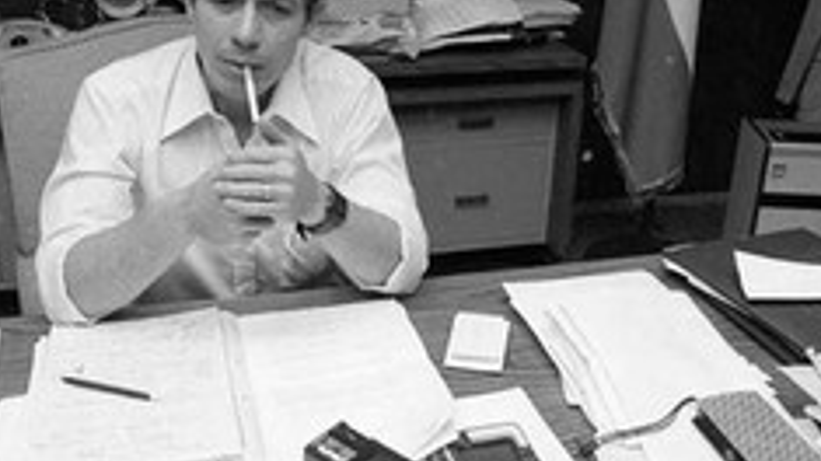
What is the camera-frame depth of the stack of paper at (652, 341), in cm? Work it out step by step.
Opposite edges: (505, 287), (768, 392)
Real size across the line of sight ≈ 34.3 cm
Size in the image = √((768 - 505)² + (392 - 287)²) = 283 px
Focal length ≈ 930 px
Depth = focal length · real size / size in the image = 930 · 34.3 / 283 = 112.7 cm
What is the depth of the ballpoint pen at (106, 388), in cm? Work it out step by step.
Opposite edges: (60, 379), (152, 397)
Real size across the line of sight ≈ 10.2 cm
Size in the image = √((152 - 60)² + (397 - 379)²) = 94 px
Depth = focal length · real size / size in the image = 930 · 10.2 / 94 = 100.9 cm
